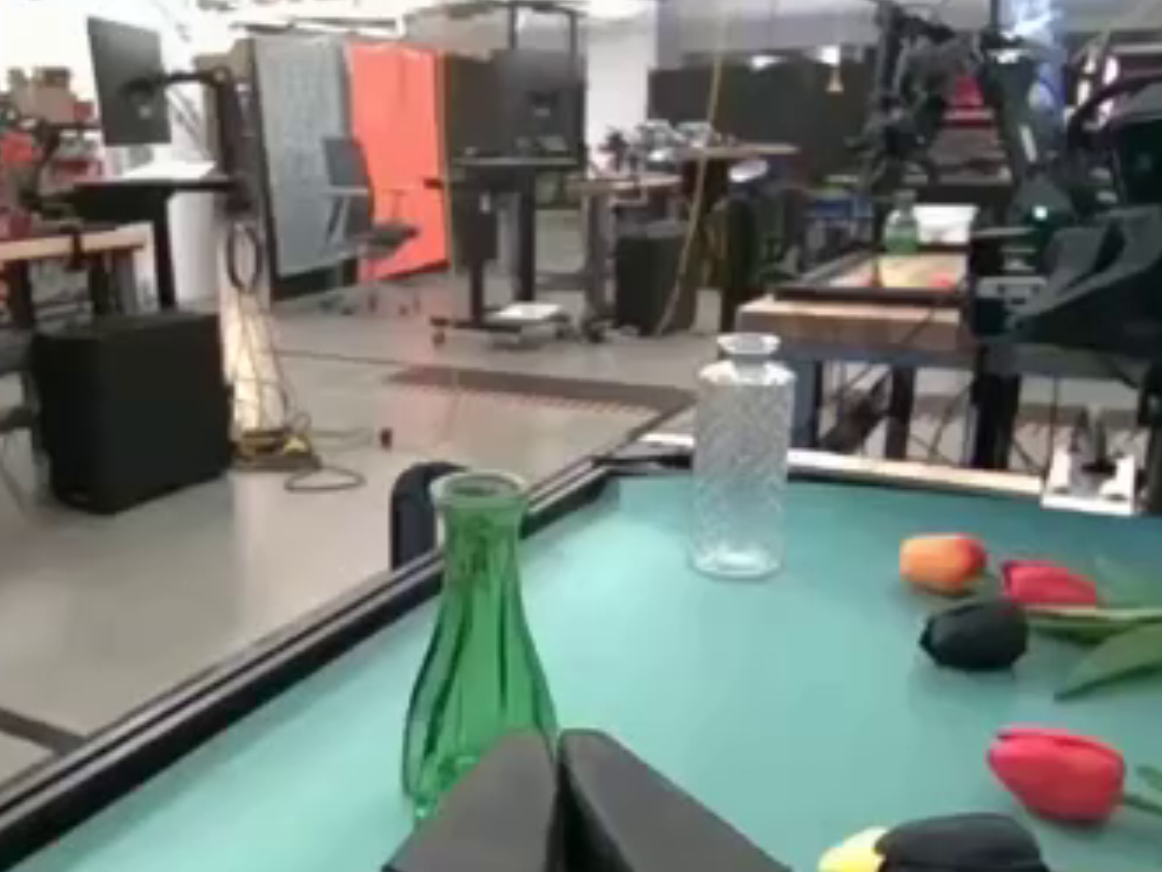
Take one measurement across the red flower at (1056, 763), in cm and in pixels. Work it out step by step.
Real size ≈ 3.2 cm
Opposite edges: (1046, 818), (1063, 732)
Size in the image = sqrt((1063 - 1046)^2 + (818 - 732)^2) = 88 px
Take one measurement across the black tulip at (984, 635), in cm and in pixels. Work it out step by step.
Real size ≈ 4.7 cm
Opposite edges: (922, 635), (1027, 635)
Size in the image = 1027 - 922 = 105 px
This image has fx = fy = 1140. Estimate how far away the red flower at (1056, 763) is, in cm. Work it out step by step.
Depth = focal length * real size / size in the image = 1140 * 3.2 / 88 = 41.5 cm
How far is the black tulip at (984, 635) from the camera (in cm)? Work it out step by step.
Depth = focal length * real size / size in the image = 1140 * 4.7 / 105 = 51.0 cm
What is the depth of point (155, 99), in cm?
434.4
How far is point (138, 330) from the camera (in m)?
3.579
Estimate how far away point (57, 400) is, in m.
3.595
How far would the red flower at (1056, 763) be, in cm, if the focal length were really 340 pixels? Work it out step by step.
Depth = focal length * real size / size in the image = 340 * 3.2 / 88 = 12.4 cm
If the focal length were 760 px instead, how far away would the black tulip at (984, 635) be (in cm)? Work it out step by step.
Depth = focal length * real size / size in the image = 760 * 4.7 / 105 = 34.0 cm
